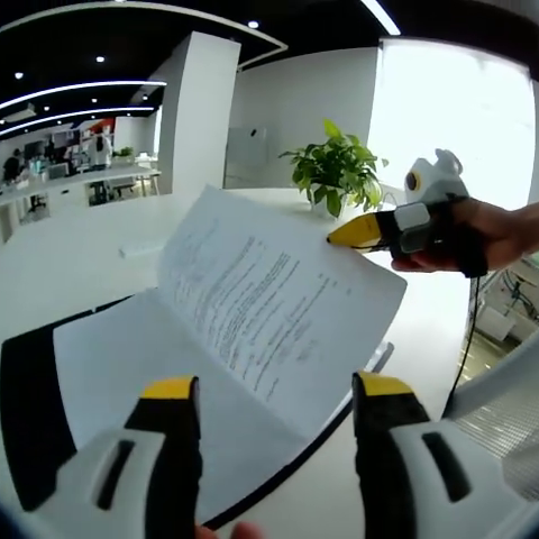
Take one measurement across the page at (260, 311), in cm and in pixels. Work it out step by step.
Physical size: about 17.3 cm
Edge pixels: (223, 364), (323, 226)
Size in pixels = sqrt((323 - 223)^2 + (364 - 226)^2) = 170 px
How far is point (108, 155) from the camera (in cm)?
314.9
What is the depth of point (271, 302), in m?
0.22
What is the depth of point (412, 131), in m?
1.80
